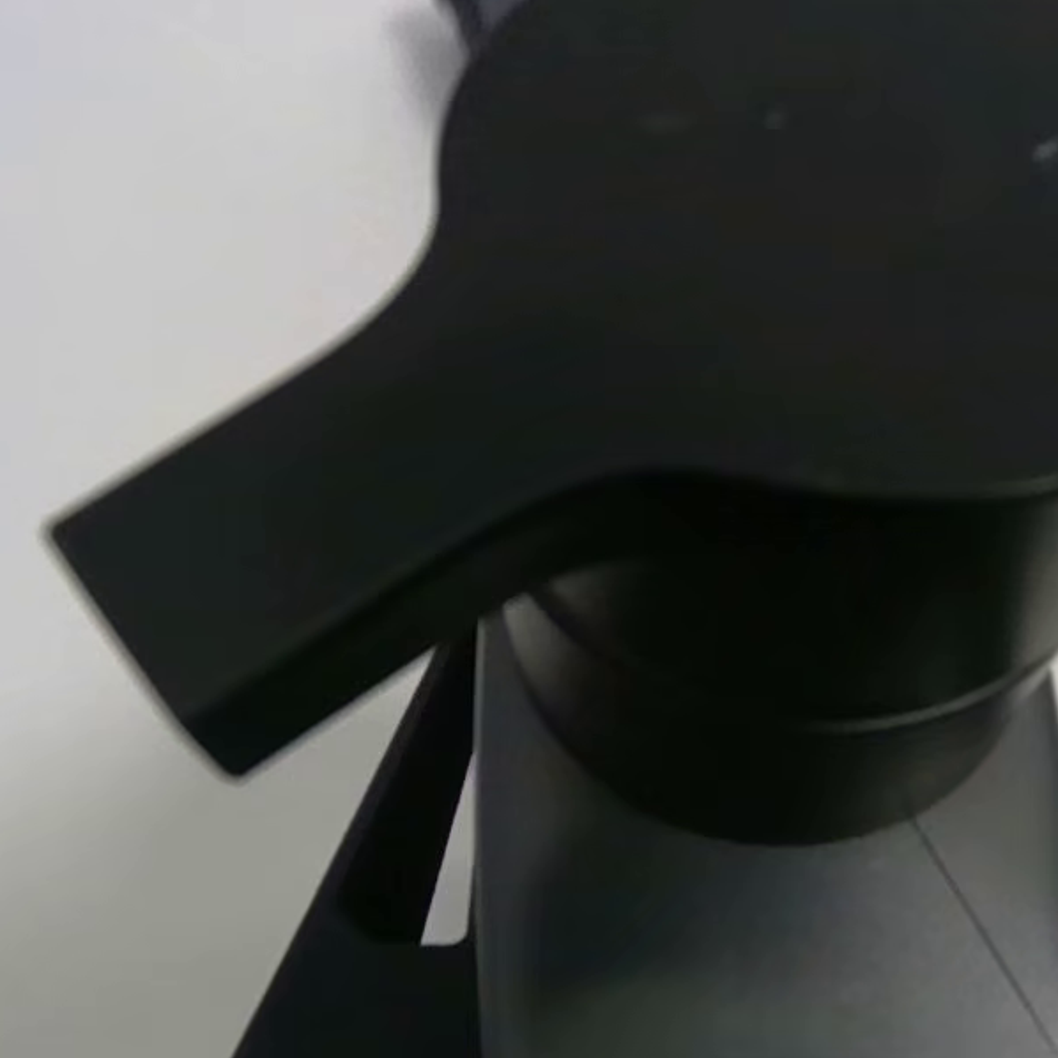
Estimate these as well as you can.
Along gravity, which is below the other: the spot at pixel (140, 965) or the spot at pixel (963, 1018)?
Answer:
the spot at pixel (140, 965)
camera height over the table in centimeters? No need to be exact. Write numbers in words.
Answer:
eighteen centimetres
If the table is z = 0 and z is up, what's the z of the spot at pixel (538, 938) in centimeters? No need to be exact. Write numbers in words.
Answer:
ten centimetres
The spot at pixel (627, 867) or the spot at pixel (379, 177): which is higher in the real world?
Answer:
the spot at pixel (627, 867)
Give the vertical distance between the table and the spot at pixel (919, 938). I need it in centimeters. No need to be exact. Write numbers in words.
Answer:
ten centimetres
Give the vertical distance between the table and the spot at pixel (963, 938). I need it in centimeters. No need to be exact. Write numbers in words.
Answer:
ten centimetres
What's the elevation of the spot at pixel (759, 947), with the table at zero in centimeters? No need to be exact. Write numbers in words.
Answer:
ten centimetres
